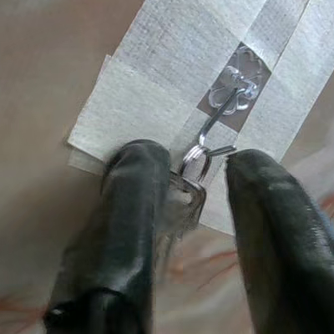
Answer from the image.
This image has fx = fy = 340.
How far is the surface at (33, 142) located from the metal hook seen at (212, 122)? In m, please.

Approximately 0.06 m.

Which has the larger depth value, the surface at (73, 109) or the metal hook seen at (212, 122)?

Probably the metal hook seen at (212, 122).

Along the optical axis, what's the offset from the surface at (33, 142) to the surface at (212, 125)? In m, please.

0.03 m farther.

